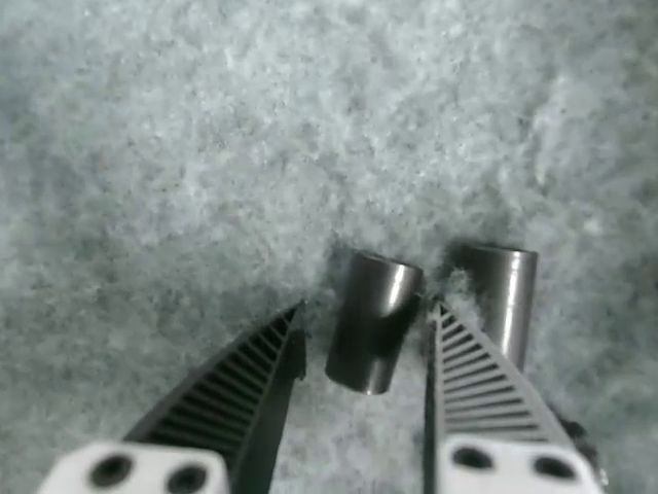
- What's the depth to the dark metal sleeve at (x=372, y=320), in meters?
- 0.121 meters.
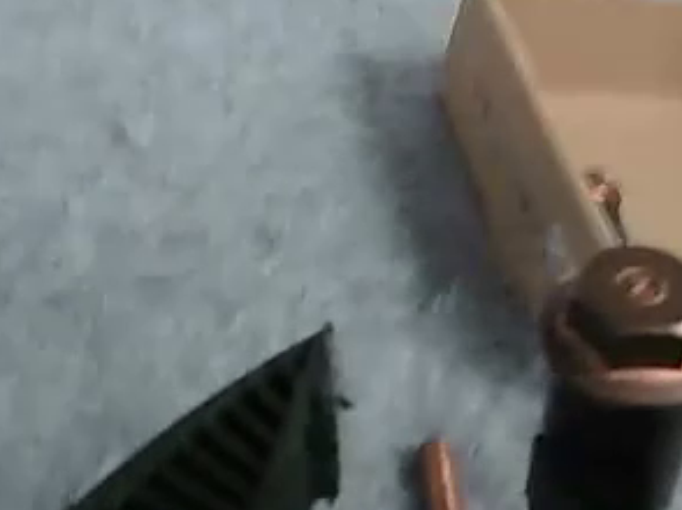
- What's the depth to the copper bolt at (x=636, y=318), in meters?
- 0.106 meters.
